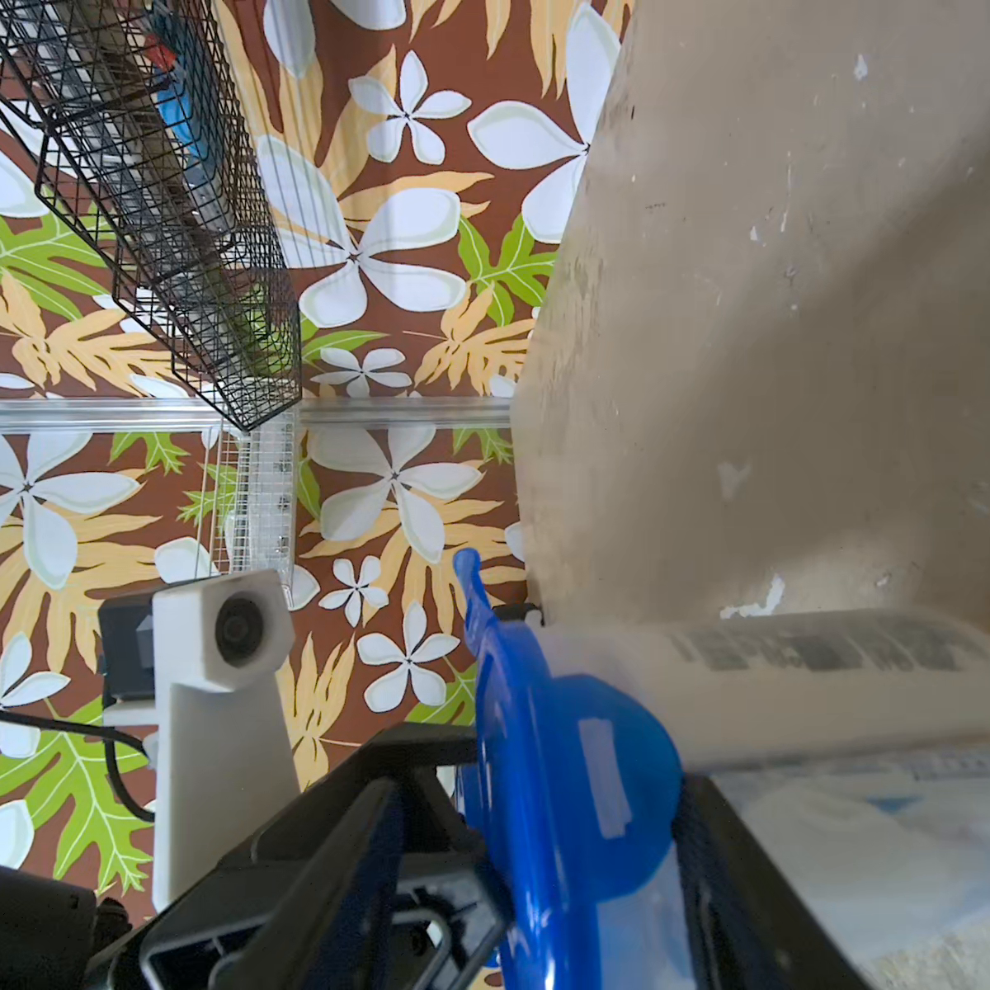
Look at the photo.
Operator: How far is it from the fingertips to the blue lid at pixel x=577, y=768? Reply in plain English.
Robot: The blue lid at pixel x=577, y=768 is located 1.0 cm from the end effector's fingertips.
